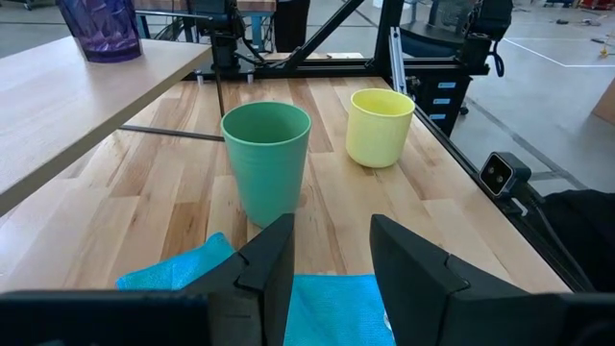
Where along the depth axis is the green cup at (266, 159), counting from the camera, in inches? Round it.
11
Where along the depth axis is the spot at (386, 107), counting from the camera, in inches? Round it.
18
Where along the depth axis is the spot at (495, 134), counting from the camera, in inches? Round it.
91
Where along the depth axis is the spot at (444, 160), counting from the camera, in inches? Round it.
18
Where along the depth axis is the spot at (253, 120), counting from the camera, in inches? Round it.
13
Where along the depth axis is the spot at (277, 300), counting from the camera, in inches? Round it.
3
